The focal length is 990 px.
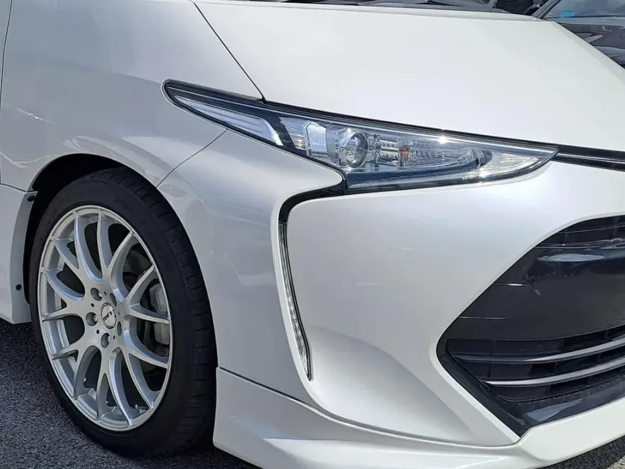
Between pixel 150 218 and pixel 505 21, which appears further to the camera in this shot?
pixel 505 21

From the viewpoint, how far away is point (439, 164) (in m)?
2.23

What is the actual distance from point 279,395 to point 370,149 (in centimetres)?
59

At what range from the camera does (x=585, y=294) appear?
7.61 feet

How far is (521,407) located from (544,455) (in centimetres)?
12

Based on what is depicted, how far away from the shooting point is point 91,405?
2702mm

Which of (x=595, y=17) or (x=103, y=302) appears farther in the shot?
(x=595, y=17)

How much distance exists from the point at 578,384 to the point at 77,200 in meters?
1.34

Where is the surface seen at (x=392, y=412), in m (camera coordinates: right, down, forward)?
(0.18, 0.39, 2.23)

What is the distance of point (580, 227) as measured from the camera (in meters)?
2.30

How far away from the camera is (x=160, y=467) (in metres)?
2.59

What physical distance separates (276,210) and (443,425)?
605 mm

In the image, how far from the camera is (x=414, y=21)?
2.70 metres

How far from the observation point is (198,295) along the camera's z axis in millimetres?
2333

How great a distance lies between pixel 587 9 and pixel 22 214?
495cm

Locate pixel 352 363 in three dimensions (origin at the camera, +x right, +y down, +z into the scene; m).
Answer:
(0.09, 0.29, 2.21)

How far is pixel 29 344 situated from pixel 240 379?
138cm

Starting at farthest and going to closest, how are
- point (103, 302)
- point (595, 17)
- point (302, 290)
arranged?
point (595, 17) → point (103, 302) → point (302, 290)

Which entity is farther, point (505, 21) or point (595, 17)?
point (595, 17)

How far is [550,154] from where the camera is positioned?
2329mm

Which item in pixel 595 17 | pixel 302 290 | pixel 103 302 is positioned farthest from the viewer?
pixel 595 17

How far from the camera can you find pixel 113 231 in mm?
2579

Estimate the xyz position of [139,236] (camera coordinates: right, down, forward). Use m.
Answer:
(-0.43, 0.00, 2.41)
